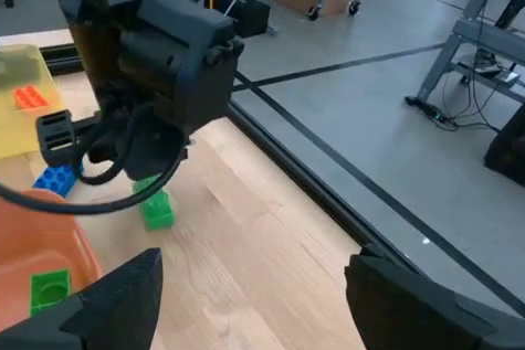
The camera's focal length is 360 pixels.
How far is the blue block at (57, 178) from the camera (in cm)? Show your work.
Actual size ≈ 3.7 cm
Endpoints: (42, 173), (74, 184)
Size in the image = sqrt((74 - 42)^2 + (184 - 173)^2) = 34 px
Distance from the camera = focal length * actual size / size in the image = 360 * 3.7 / 34 = 39.2 cm
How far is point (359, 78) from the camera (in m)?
2.627
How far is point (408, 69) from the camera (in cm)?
283.6
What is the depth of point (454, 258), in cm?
153.1
